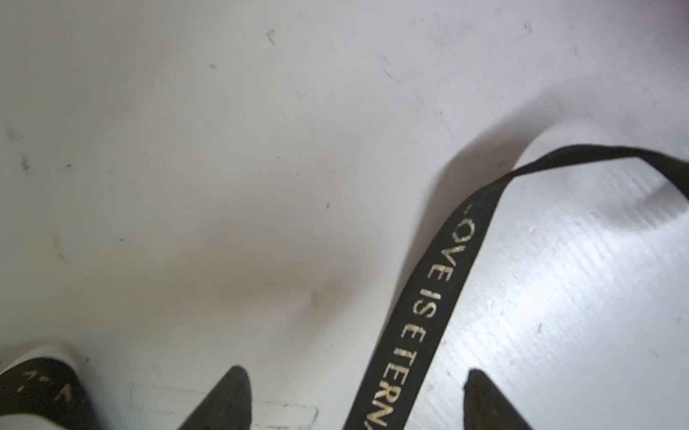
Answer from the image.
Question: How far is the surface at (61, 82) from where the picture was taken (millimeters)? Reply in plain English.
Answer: I'd estimate 158 millimetres.

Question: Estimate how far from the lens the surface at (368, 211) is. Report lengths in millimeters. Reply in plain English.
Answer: The depth is 149 millimetres.

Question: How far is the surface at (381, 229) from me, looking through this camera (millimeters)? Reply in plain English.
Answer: Around 149 millimetres.

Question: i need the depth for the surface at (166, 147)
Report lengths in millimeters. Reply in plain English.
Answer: Roughly 156 millimetres.

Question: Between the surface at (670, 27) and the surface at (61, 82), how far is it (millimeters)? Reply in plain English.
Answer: 260 millimetres

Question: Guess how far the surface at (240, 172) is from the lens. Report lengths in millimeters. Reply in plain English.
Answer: Somewhere near 153 millimetres.

